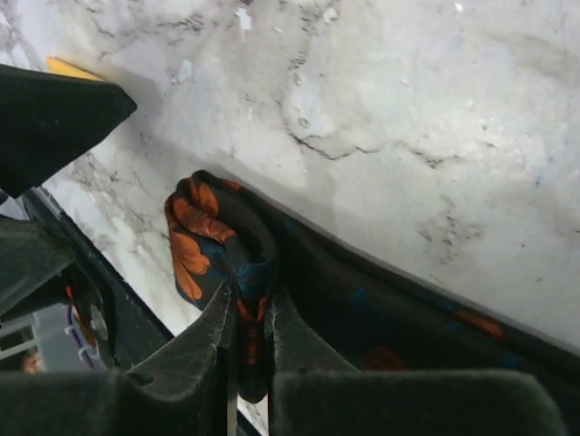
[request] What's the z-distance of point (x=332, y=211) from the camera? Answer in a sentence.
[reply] The depth of point (x=332, y=211) is 133 mm.
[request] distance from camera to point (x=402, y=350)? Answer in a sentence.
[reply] Point (x=402, y=350) has a depth from the camera of 112 mm.
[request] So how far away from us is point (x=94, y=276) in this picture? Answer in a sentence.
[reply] The distance from the camera to point (x=94, y=276) is 338 mm.
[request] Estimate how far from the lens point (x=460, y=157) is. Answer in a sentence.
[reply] Along the camera's viewing axis, point (x=460, y=157) is 99 mm out.
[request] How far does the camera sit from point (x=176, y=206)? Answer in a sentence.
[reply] Point (x=176, y=206) has a depth from the camera of 158 mm.
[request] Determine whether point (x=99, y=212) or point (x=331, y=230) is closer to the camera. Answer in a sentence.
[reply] Of point (x=99, y=212) and point (x=331, y=230), the camera is closer to point (x=331, y=230).
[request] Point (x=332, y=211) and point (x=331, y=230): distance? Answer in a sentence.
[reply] As the crow flies, point (x=332, y=211) to point (x=331, y=230) is 6 mm.
